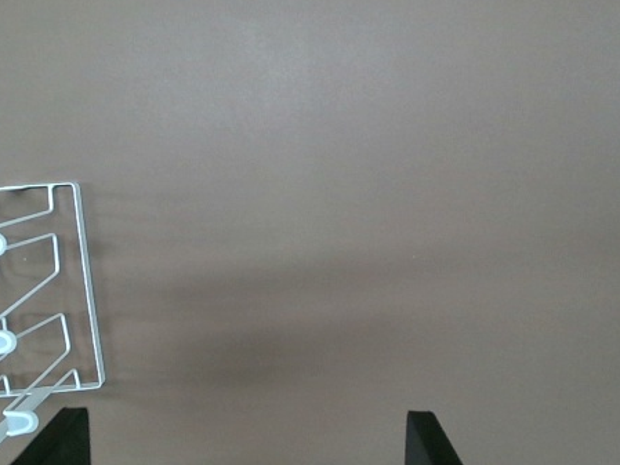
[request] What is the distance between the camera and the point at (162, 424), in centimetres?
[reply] Its depth is about 60.0 centimetres.
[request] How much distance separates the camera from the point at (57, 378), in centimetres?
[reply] Around 58.3 centimetres.
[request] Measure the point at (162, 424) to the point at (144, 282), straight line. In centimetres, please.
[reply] Approximately 16.5 centimetres.
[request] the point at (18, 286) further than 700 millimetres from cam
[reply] no
